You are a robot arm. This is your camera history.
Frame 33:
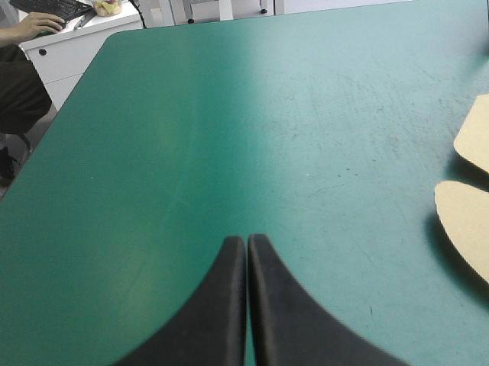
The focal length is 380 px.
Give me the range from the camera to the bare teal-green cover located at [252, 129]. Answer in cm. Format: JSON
{"answer_cm": 43.6}
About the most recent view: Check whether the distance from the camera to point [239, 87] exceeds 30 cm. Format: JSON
{"answer": true}
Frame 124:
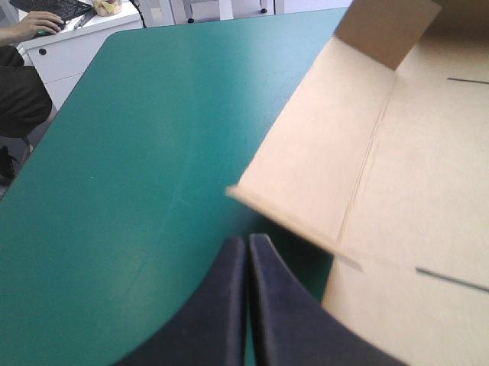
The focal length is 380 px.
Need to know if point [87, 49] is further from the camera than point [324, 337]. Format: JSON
{"answer": true}
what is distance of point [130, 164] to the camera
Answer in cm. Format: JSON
{"answer_cm": 41.3}
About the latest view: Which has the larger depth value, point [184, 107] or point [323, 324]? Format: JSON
{"answer": "point [184, 107]"}
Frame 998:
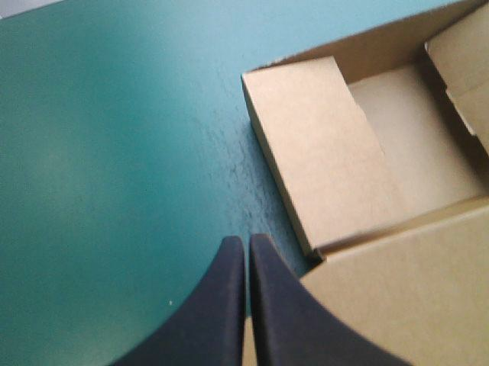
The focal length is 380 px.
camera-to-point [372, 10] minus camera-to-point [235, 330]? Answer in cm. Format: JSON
{"answer_cm": 43.0}
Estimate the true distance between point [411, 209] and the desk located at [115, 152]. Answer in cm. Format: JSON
{"answer_cm": 34.4}
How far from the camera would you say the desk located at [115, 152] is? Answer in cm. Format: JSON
{"answer_cm": 45.7}
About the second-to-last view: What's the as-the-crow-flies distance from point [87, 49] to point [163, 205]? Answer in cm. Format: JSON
{"answer_cm": 110.1}
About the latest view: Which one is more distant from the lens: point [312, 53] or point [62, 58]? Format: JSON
{"answer": "point [62, 58]"}
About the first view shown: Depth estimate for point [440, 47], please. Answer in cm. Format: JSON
{"answer_cm": 52.9}
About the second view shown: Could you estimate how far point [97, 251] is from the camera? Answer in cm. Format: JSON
{"answer_cm": 33.0}
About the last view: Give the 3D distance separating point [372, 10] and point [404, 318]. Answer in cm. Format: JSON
{"answer_cm": 38.4}
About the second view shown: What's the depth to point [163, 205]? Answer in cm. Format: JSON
{"answer_cm": 36.2}
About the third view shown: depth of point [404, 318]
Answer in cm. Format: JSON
{"answer_cm": 29.8}
